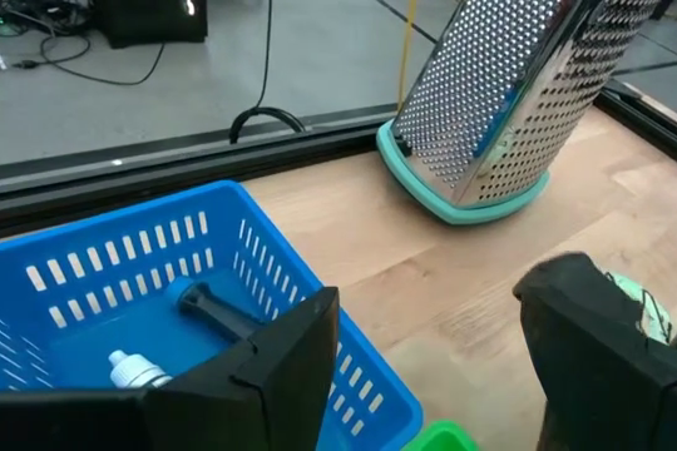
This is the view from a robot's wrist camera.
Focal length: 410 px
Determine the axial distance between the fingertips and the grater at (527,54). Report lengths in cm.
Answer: 15.0 cm.
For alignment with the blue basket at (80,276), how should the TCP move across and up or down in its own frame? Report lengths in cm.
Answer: Left 15.3 cm; down 2.8 cm.
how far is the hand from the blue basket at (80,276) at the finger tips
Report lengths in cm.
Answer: 17.0 cm.
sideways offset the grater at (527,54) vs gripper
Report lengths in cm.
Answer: Right 6.5 cm.
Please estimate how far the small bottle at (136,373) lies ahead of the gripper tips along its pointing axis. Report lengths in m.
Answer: 0.044 m.
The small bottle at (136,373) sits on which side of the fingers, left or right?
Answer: Left.
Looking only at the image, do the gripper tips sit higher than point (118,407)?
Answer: Yes.
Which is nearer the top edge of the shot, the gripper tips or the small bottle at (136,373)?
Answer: The gripper tips.
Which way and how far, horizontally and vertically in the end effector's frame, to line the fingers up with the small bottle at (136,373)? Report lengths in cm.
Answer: Left 12.0 cm; down 6.1 cm.
